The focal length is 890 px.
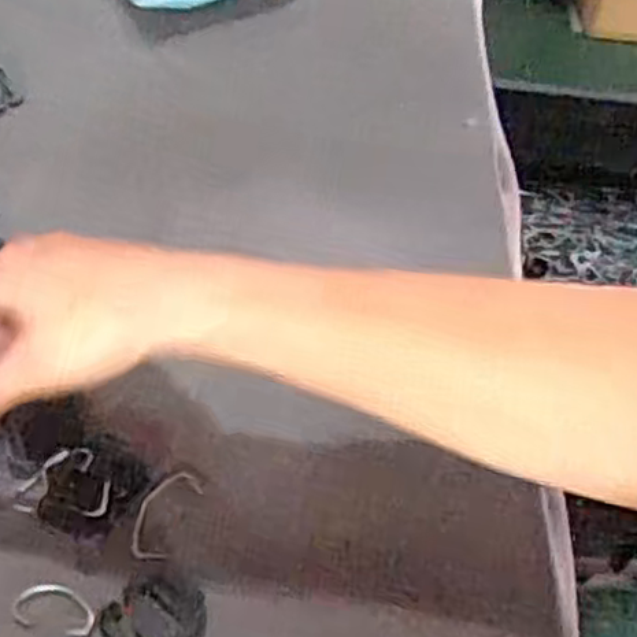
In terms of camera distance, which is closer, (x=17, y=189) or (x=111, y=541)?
(x=111, y=541)

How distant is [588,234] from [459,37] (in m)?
0.24

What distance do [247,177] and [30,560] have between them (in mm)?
248

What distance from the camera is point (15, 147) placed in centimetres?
49.8

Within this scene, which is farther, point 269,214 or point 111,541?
point 269,214

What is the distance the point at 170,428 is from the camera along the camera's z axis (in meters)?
0.40

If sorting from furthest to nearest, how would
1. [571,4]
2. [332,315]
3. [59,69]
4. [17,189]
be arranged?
[571,4] > [59,69] > [17,189] > [332,315]

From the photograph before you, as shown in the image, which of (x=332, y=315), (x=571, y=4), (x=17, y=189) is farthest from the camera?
(x=571, y=4)

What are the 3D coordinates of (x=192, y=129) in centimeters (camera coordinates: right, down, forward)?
(-7.6, -11.5, 52.6)

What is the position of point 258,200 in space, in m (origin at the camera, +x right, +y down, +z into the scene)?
(-0.035, -0.069, 0.516)

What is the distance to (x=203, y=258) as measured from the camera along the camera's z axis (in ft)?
1.15

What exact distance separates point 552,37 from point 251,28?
1.09 m

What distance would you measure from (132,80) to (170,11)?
62 millimetres

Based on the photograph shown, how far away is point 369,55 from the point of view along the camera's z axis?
58.2 centimetres

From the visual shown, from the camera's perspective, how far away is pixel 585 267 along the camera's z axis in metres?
0.74

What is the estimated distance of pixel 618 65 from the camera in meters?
1.58

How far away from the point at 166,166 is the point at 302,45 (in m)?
0.14

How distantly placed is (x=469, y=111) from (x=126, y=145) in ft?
0.68

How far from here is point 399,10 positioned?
61.2 centimetres

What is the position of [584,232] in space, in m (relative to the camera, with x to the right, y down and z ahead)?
(0.218, -0.075, 0.771)

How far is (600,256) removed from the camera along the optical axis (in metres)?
0.75

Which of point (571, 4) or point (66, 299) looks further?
point (571, 4)

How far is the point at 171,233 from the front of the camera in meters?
0.50
